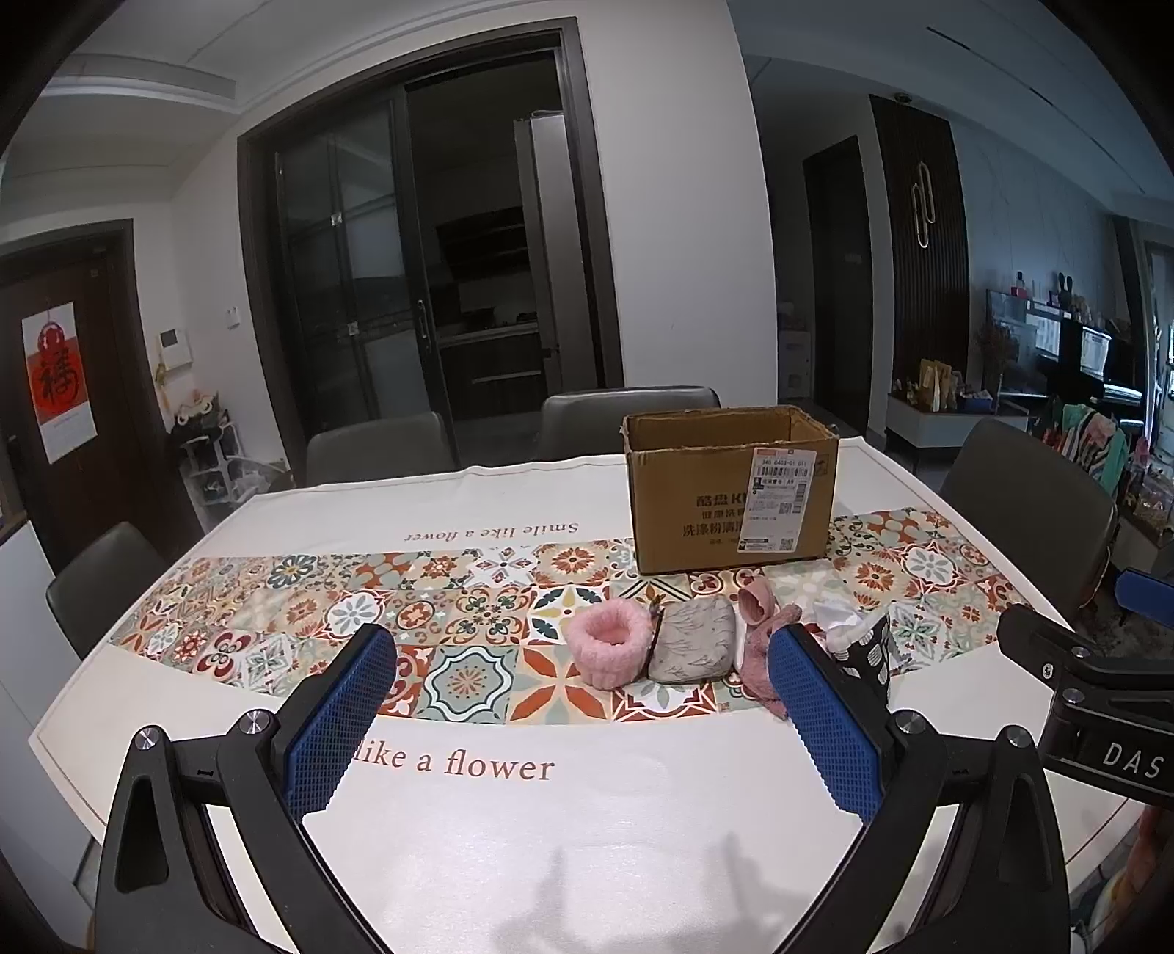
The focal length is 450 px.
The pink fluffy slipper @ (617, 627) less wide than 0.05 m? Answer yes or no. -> No
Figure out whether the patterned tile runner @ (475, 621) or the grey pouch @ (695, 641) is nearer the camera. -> grey pouch
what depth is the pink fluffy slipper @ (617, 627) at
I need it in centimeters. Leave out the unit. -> 39.5
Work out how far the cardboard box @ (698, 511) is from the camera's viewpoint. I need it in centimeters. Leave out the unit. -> 46.8
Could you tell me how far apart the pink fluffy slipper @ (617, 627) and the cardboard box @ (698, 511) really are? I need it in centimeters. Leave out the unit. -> 15.6
